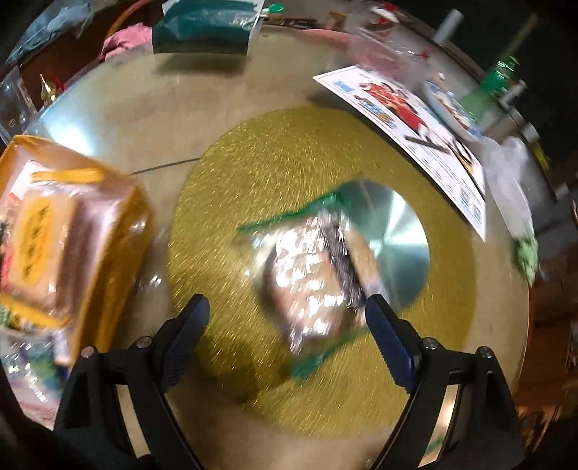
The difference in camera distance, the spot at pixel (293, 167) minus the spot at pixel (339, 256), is five centimetres.
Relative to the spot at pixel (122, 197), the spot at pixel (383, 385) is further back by five centimetres.
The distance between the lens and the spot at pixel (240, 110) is twenty-two centimetres.
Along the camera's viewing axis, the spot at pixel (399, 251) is seventeen centimetres out.
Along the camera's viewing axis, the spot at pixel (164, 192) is seventeen centimetres out.
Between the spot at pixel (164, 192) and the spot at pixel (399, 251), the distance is twenty centimetres.
